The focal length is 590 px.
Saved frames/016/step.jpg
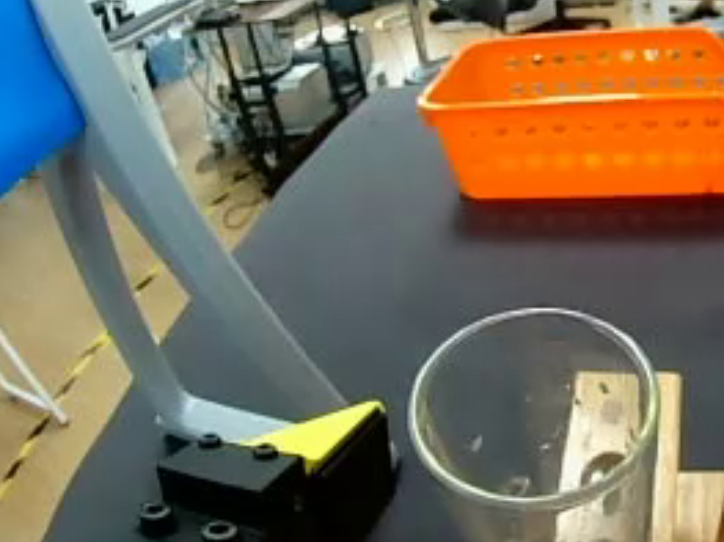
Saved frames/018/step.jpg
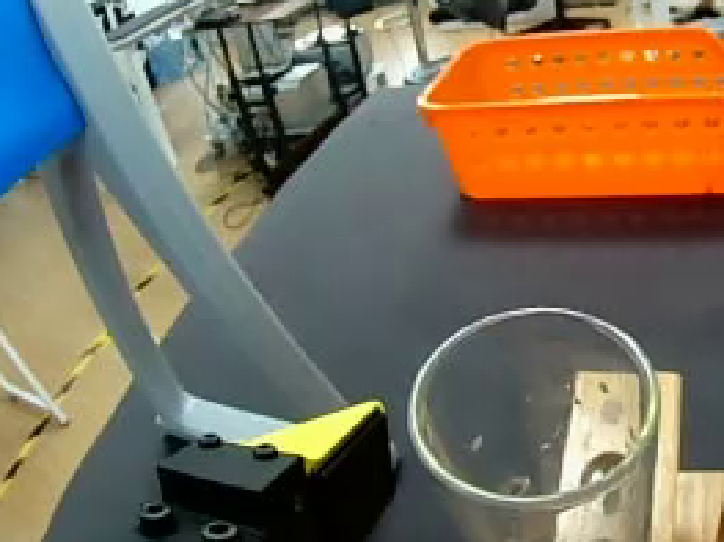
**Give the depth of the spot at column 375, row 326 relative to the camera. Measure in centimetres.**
38.0

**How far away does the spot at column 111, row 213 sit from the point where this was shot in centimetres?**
283.6

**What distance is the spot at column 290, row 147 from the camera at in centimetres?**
242.5

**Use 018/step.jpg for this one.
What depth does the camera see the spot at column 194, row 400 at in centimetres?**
35.7

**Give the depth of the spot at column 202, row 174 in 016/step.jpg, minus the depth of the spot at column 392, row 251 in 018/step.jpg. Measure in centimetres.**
236.4

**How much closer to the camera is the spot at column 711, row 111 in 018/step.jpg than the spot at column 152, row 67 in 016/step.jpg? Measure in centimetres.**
435.0

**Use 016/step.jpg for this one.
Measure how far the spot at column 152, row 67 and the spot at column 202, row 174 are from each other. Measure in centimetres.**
247.5

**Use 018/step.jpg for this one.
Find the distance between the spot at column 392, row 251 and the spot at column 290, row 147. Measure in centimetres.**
207.6

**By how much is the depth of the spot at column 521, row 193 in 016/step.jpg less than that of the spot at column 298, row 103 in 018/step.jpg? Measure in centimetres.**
207.5

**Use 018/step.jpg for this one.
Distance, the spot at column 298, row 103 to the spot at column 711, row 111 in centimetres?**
233.5

